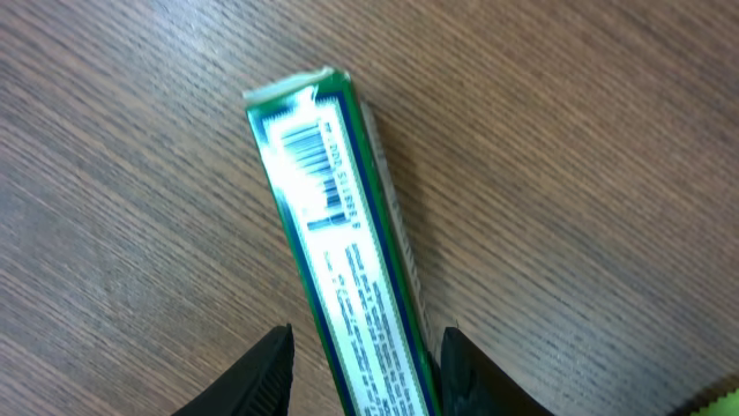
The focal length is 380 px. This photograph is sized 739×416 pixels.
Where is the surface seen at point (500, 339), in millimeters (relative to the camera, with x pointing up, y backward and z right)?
(-42, -119, 43)

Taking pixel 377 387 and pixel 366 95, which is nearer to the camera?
pixel 377 387

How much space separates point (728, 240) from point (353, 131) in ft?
0.39

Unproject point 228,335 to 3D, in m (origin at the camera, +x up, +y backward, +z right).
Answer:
(-0.043, -0.123, -0.046)

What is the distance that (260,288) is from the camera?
4.76 inches

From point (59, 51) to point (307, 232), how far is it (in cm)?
10.6

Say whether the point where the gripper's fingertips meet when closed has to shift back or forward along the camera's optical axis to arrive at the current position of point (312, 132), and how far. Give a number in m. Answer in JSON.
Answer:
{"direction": "back", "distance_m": 0.017}

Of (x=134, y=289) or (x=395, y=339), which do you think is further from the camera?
(x=134, y=289)

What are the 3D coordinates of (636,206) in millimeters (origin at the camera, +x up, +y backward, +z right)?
(0, -113, 82)

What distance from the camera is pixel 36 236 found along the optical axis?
0.12 m

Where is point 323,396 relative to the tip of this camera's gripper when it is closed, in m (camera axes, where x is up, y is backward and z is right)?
(-0.028, -0.029, -0.014)

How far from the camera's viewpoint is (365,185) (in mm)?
79

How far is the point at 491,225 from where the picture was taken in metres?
0.12

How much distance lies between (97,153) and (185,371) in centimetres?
7.7

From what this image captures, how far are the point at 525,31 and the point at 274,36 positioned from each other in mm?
75

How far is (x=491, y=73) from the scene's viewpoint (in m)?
0.11

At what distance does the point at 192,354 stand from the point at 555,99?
14.1 centimetres

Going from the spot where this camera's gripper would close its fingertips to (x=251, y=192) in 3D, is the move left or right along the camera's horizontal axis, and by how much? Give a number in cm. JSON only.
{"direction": "left", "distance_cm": 3.6}

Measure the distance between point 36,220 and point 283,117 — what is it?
0.343ft

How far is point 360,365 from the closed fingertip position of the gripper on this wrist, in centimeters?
1.2

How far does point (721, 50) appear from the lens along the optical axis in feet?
0.35

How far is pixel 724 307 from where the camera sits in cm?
11.4

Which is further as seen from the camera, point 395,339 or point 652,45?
point 652,45

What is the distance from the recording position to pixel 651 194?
0.368ft

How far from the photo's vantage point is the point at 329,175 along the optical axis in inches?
3.09
